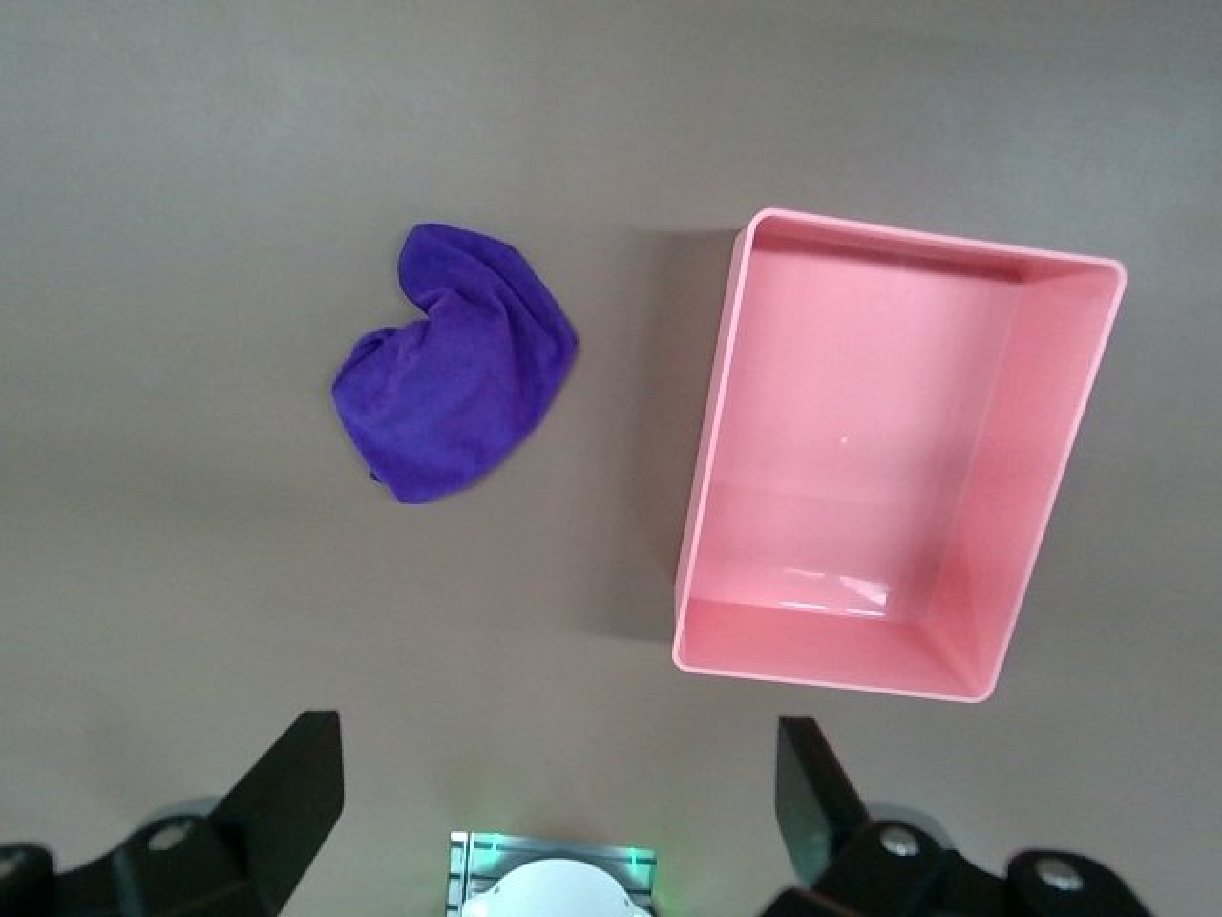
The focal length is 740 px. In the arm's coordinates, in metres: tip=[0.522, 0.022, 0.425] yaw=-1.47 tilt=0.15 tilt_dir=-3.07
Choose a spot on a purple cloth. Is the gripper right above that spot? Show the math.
Purple cloth: pixel (440, 396)
Where the gripper would land: (597, 395)
Error right in the picture ~ -0.115 m
Error up in the picture ~ 0.007 m
Picture right, in the arm's axes = (cos(yaw), sin(yaw)) = (cos(-1.47), sin(-1.47)) = (0.101, -0.995)
Picture up, in the arm's axes = (-sin(yaw), cos(yaw)) = (0.995, 0.101)
Move = error right * picture right + error up * picture up = -0.115 * (0.101, -0.995) + 0.007 * (0.995, 0.101) = (-0.005, 0.115) m
Goal = tip + move = (0.522, 0.022) + (-0.005, 0.115) = (0.517, 0.137) m
Length of the move = sqrt((-0.005)**2 + 0.115**2) = 0.115 m
Lined up (within 0.02 m)? 0.115 >= 0.02, so no
